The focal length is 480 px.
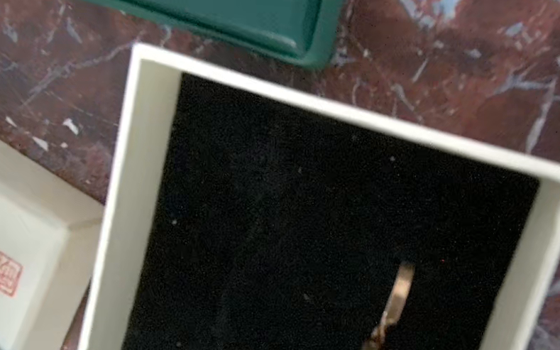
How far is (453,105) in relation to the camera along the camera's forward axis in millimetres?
112

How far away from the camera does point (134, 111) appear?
3.83 inches

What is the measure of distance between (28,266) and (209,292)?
47 mm

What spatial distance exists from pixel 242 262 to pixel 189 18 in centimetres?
5.0

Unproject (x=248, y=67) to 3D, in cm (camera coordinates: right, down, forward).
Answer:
(-0.8, -2.6, 12.5)

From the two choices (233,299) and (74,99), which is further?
(74,99)

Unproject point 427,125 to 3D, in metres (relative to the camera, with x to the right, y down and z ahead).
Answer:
(0.036, -0.011, 0.114)

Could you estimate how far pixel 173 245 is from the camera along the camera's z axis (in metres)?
0.112

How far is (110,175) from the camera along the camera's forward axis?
0.139 metres

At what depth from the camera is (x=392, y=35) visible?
0.115 meters

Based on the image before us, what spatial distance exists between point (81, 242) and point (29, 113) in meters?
0.044

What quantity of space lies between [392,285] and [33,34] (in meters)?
0.119

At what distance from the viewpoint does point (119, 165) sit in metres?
0.099

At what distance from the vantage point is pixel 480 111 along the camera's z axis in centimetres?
11.0

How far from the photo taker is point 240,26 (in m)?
0.088

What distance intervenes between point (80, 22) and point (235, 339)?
0.092m

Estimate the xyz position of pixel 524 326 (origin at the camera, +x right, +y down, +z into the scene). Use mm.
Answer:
(42, 24, 78)

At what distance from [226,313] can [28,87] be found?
0.286 feet

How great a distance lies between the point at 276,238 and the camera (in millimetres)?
107
